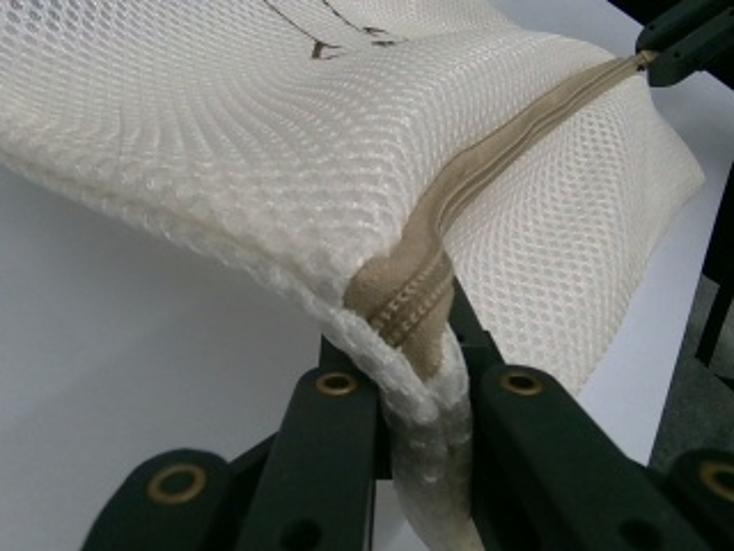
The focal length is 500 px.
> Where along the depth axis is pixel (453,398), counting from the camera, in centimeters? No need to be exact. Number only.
7
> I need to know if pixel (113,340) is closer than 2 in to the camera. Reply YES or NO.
NO.
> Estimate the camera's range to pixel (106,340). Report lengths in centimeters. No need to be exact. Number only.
12
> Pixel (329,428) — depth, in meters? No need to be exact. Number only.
0.06
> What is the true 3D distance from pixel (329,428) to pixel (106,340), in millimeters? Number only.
84
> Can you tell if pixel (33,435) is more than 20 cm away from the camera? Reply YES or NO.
NO.
